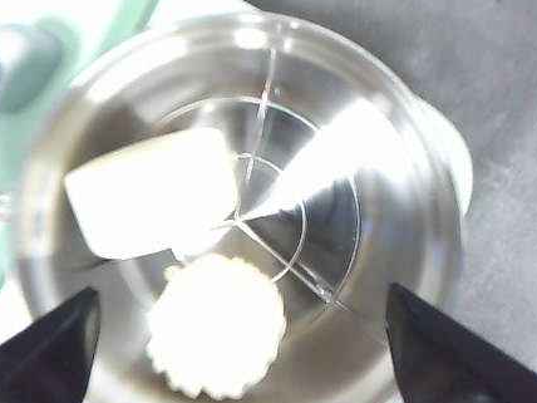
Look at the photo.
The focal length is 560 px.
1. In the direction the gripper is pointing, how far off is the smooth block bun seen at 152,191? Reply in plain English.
Counting only the direction the gripper points, the smooth block bun seen at 152,191 is ahead of the jaw tips by 7.7 centimeters.
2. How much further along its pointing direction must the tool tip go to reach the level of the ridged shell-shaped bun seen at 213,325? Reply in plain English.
The gripper's remaining advance to be level with the ridged shell-shaped bun seen at 213,325 is 7.7 centimeters.
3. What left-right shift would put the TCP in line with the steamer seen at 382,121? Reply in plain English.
The horizontal offset in the image from the tool tip to the steamer seen at 382,121 is 4.6 centimeters right.
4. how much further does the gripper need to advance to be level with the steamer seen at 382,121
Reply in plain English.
Along where the gripper points, the separation between its tips and the steamer seen at 382,121 is 7.7 centimeters.
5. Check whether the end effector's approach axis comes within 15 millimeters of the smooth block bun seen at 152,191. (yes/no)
No
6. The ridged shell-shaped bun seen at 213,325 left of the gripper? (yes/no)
Yes
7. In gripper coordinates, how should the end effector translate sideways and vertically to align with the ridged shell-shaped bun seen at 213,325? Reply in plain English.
To center the ridged shell-shaped bun seen at 213,325 on the tool axis, the gripper moves 1.2 centimeters left and 6.3 centimeters down.
